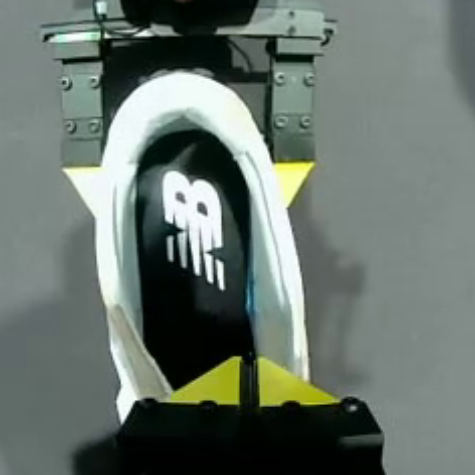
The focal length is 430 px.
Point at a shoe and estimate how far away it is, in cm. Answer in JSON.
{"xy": [196, 252], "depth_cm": 20.9}
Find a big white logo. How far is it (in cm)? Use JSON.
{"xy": [192, 206], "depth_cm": 20.9}
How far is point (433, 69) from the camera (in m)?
0.28
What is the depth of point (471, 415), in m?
0.27
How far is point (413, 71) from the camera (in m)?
0.28
